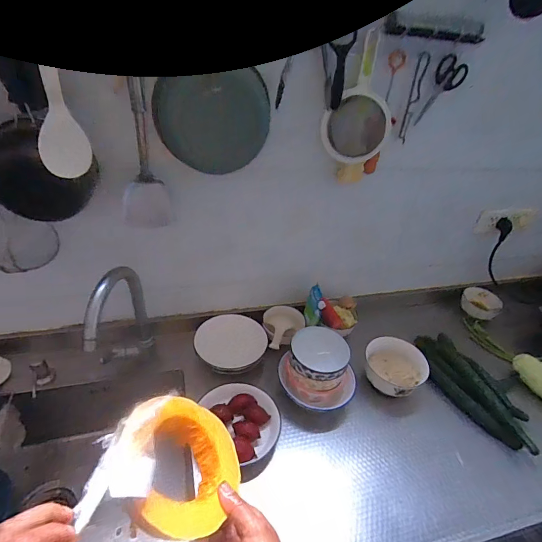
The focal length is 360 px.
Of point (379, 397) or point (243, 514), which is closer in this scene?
point (243, 514)

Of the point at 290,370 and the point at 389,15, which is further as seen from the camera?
the point at 290,370

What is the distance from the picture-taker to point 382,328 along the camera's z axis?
42.09 inches

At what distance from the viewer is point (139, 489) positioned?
0.326m

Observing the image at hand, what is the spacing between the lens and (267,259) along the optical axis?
0.962 m

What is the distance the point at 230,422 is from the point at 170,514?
403mm

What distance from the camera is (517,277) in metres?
1.460

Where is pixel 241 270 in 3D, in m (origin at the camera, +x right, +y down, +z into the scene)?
(-0.079, -0.001, 0.954)

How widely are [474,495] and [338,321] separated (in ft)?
1.476

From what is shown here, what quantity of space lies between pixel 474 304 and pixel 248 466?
827 millimetres

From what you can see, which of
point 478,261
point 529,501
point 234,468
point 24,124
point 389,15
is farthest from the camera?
point 478,261

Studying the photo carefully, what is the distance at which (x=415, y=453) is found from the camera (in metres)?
0.760

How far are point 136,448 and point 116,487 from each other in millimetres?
36

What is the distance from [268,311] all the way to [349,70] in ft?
1.921

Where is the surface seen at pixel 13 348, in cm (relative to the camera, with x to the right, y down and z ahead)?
(-61.2, 18.4, 85.5)

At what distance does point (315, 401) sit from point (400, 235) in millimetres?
605

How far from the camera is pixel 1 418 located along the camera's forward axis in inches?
28.48

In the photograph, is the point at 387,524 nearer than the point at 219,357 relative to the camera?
Yes

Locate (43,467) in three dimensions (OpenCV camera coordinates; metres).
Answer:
(-0.508, 0.438, 0.805)

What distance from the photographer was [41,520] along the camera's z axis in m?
0.272

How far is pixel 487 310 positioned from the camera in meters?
1.094

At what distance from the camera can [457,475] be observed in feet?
2.407

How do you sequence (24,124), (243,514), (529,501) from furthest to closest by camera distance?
(529,501) > (24,124) > (243,514)
